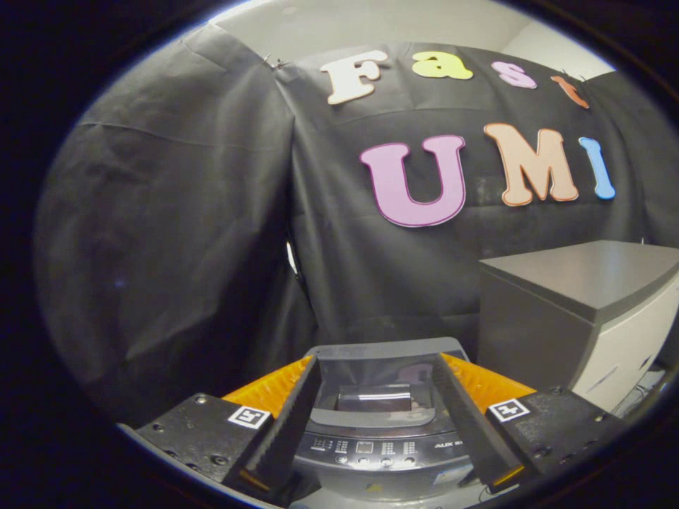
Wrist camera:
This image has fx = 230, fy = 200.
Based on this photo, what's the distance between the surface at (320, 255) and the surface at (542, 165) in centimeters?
73.3 cm
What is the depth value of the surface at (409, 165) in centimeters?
59.3 cm
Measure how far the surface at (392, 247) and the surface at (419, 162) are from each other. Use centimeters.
29.6 cm
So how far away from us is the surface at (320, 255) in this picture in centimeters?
62.0 cm
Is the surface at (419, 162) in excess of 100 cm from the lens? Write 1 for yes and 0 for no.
0
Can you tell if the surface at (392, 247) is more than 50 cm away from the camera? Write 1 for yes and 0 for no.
1
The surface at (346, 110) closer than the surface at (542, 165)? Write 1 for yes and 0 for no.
0
